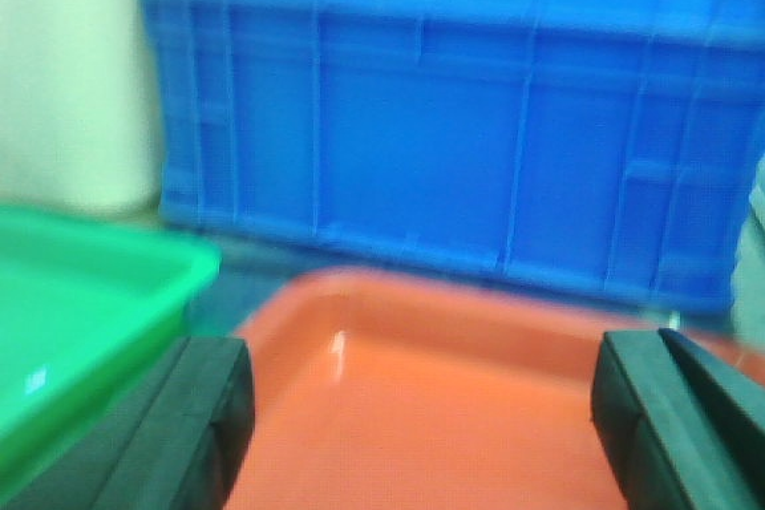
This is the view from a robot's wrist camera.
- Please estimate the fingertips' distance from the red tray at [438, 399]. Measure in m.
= 0.200
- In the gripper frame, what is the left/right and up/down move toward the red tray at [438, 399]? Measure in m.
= right by 0.007 and down by 0.126
